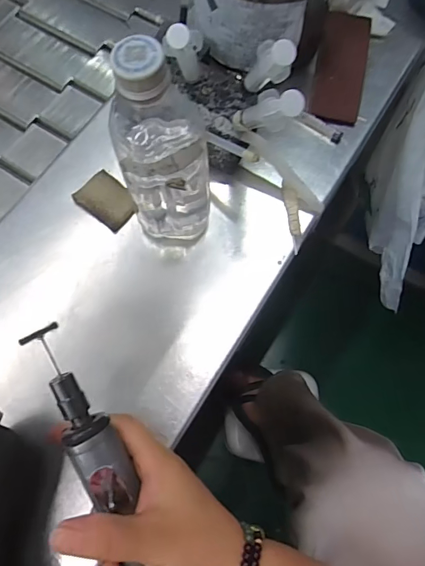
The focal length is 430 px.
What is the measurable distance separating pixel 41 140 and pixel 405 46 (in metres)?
0.42

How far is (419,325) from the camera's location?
4.115 feet

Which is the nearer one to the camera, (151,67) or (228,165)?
(151,67)

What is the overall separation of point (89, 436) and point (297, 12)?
0.39m

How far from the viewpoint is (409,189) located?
0.55m

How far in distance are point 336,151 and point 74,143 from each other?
262 millimetres

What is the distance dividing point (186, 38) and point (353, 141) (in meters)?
0.21

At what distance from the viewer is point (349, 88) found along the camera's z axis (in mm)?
437

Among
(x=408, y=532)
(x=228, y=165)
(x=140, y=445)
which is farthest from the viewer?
(x=228, y=165)

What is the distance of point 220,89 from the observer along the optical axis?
407 millimetres

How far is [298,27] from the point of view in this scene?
0.39m

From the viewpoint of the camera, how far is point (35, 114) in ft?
1.60

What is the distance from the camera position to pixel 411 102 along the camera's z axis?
561 mm

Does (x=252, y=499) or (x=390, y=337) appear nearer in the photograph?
(x=252, y=499)

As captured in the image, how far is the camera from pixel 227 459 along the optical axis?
0.99 meters

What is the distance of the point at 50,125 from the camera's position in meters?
0.49

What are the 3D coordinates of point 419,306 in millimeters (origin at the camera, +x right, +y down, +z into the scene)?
(602, 67, 1234)

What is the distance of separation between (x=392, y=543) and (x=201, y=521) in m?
0.16

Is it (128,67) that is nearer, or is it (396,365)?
(128,67)

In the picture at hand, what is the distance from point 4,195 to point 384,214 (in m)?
0.48

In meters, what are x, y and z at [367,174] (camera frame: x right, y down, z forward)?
(0.244, -0.171, 0.671)

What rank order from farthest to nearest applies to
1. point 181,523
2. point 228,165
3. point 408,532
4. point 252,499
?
point 252,499
point 228,165
point 408,532
point 181,523

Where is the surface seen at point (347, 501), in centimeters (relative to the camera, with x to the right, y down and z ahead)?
(10.5, 17.0, 33.1)
